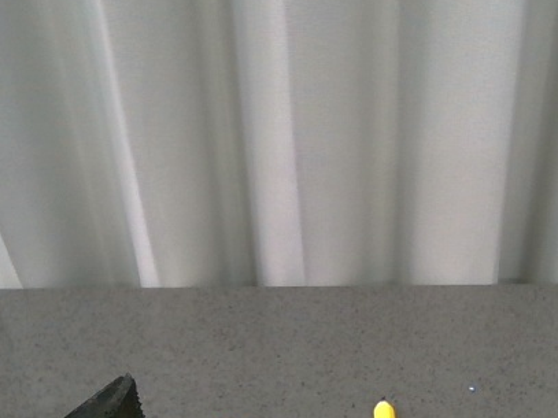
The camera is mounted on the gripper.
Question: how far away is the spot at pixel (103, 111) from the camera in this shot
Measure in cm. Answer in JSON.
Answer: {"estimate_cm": 54.2}

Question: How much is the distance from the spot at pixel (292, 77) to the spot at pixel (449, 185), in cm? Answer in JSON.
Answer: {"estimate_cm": 20.9}

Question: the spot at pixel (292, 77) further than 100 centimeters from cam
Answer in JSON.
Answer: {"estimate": false}

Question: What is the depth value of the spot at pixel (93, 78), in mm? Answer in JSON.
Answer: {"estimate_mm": 535}

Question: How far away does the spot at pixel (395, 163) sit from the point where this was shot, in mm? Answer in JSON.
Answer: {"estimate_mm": 534}

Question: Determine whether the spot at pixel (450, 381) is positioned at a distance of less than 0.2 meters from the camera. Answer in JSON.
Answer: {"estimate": false}

